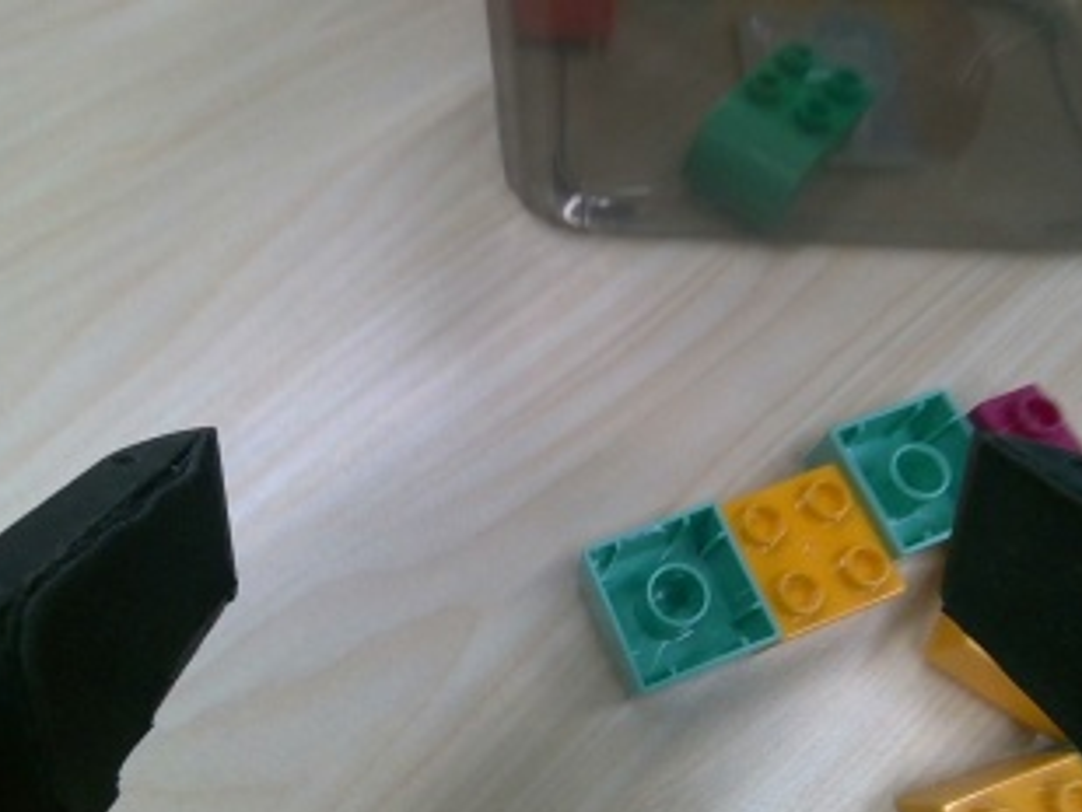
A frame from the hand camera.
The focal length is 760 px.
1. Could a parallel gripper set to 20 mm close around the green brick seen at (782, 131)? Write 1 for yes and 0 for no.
0
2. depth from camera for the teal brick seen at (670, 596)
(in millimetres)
About 162 mm.
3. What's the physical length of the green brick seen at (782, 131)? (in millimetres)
About 53 mm.
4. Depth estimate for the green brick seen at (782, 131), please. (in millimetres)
About 212 mm.
